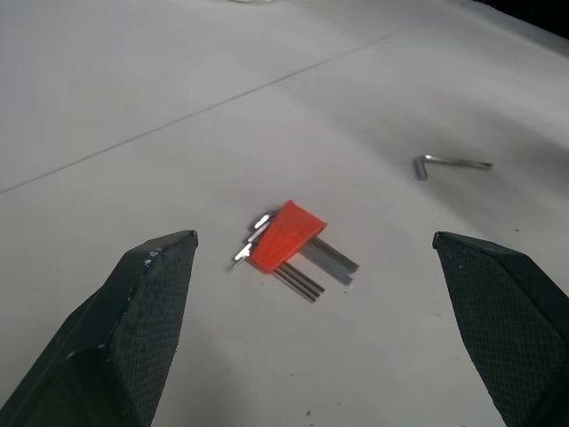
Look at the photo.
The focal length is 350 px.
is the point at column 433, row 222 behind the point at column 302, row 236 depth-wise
Yes

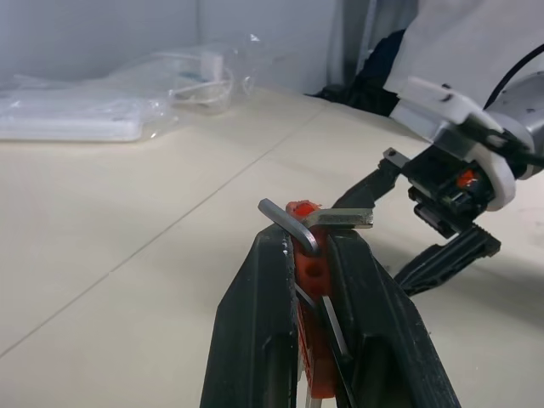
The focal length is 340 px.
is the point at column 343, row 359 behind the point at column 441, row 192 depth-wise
No

